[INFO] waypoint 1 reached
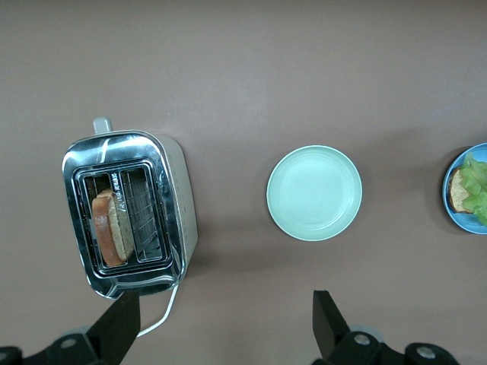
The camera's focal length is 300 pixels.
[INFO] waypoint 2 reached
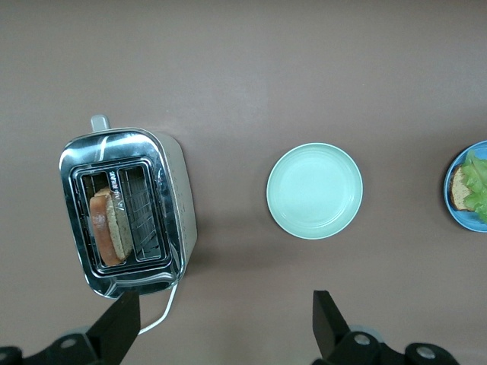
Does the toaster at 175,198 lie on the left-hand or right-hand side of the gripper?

left

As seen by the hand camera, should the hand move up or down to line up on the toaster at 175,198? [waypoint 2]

up

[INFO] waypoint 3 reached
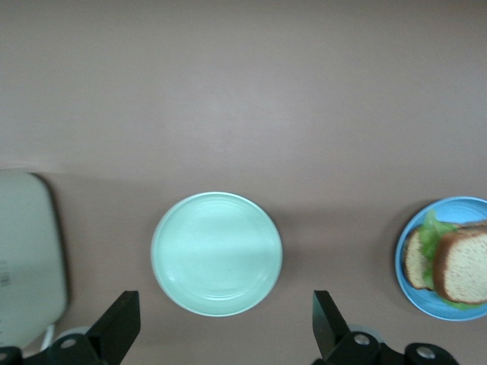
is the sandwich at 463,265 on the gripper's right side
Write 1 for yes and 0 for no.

1

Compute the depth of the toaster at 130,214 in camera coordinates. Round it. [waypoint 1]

about 44cm

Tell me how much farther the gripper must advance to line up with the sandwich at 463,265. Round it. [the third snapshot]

about 24cm

